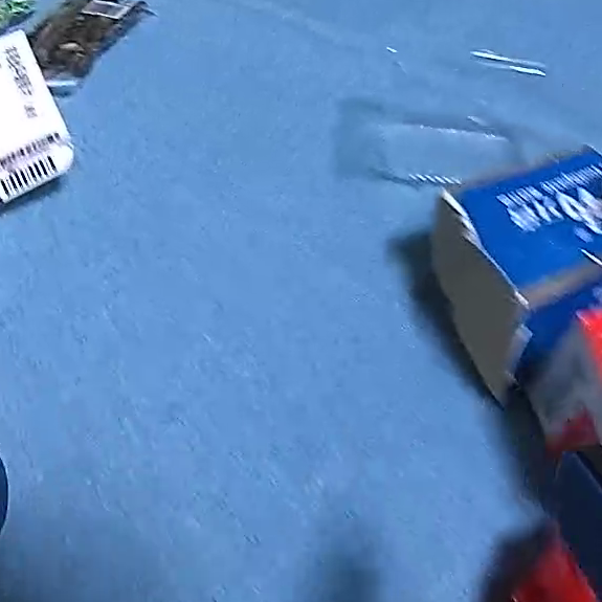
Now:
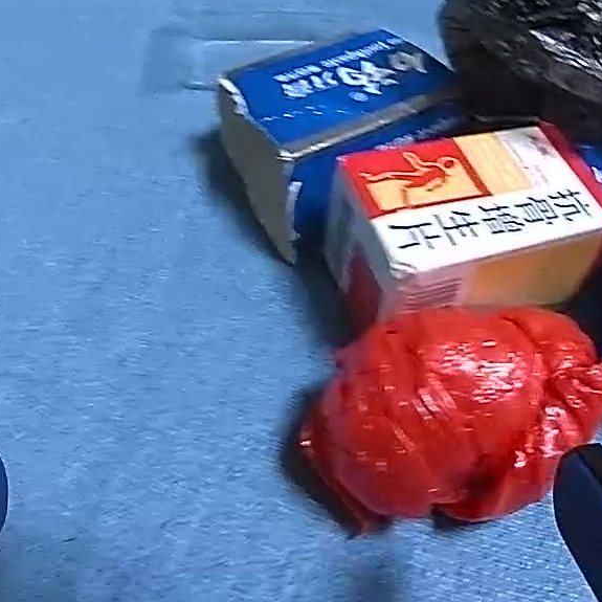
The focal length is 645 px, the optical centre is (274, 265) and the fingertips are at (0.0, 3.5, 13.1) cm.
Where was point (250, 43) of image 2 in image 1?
[442, 132]
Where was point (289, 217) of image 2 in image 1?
[510, 360]
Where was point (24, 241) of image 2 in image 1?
[210, 341]
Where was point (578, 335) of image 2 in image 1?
out of view
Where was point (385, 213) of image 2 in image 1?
out of view
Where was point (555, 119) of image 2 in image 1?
out of view
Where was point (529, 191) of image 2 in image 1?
out of view
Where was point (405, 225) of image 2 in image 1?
out of view
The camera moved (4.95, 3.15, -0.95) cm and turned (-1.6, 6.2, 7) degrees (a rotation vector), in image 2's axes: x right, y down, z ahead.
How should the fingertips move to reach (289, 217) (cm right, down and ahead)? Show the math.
Match in image 1: (510, 360)
Lens distortion: too large to triangulate
Estimated depth ≈ 20.5 cm
Right of the camera = (x − centre x) × depth ÷ focal length = (289 − 274) × 20.5 ÷ 645 = 0.5 cm
Down from the camera = (y − centre y) × depth ÷ focal length = (217 − 265) × 20.5 ÷ 645 = -1.5 cm
From the fingertips = (right, down, depth) − fingertips = (0.5, -1.5, 20.5) − (0.0, 3.5, 13.1) = (0.5, -5.0, 7.4) cm
Between the fingers? no
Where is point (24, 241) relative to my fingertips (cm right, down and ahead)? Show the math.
Match in image 1: (210, 341)
Lens distortion: too large to triangulate
Estimated depth ≈ 22.2 cm
Right of the camera ≈ -9.1 cm
Down from the camera ≈ -0.9 cm
From the fingertips = (right, down, depth) − fingertips = (-9.1, -0.9, 22.2) − (0.0, 3.5, 13.1) = (-9.1, -4.4, 9.1) cm
Between the fingers? no
